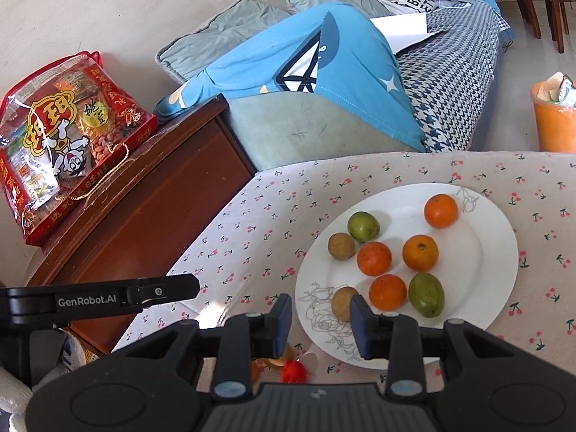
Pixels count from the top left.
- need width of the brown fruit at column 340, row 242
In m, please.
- Around 0.026 metres across.
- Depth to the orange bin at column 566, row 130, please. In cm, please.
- That's 46.7 centimetres.
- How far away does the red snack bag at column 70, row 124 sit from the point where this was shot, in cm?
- I'd estimate 42.7 centimetres.
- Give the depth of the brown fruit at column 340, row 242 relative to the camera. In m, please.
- Maybe 0.288 metres.
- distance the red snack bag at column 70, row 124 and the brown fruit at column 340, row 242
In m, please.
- 0.591 metres
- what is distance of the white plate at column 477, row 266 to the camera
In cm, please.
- I'd say 22.1 centimetres.
